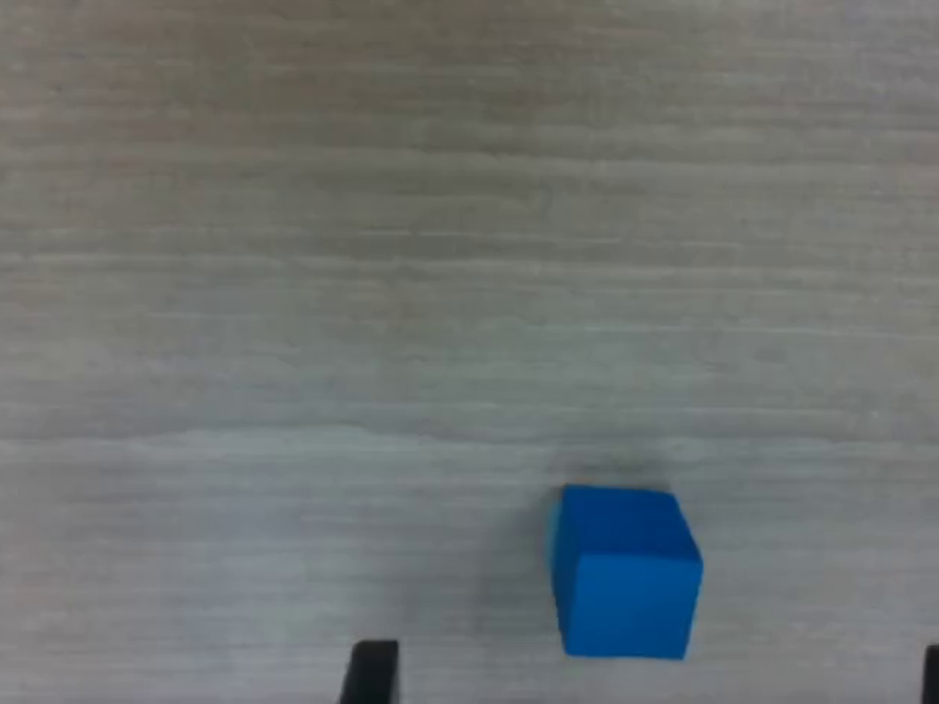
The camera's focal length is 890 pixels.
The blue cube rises 2.6 cm from the tabletop.
